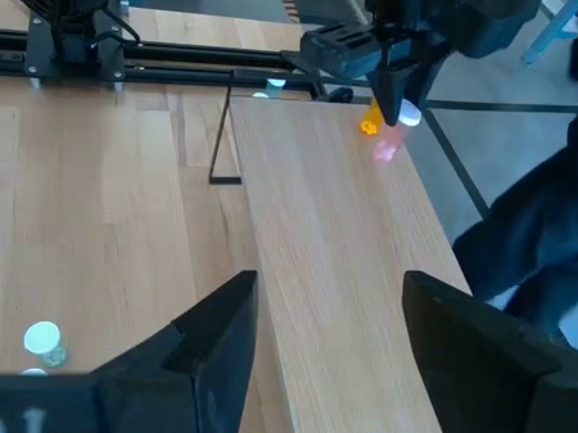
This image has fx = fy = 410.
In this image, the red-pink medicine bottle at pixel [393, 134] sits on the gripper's right.
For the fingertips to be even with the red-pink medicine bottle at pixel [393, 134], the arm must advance 12.9 inches.
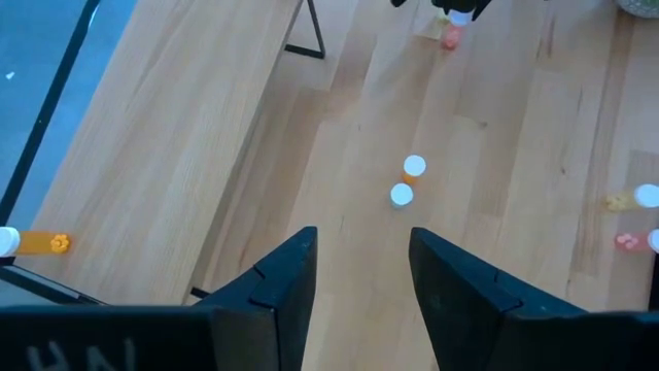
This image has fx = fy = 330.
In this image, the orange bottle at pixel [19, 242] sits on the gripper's left.
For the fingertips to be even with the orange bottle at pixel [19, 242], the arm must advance 6.6 inches.
